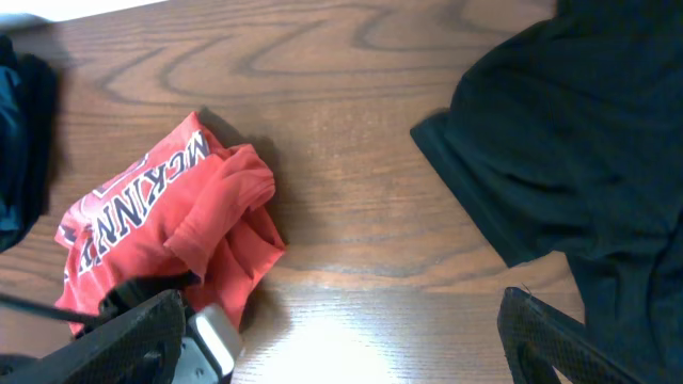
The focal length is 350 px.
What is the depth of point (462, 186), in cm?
31.3
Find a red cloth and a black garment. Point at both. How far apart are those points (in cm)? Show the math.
Red cloth: at (174, 219), depth ~ 30.4 cm
Black garment: at (27, 75), depth ~ 41.3 cm
Gap in the image plane ~ 28.2 cm
Depth gap = 41.3 - 30.4 = 10.9 cm
Total distance = sqrt(gap in the image plane**2 + depth gap**2) = sqrt(28.2**2 + 10.9**2) = 30.2 cm
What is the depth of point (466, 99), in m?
0.319
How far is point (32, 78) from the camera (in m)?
0.419
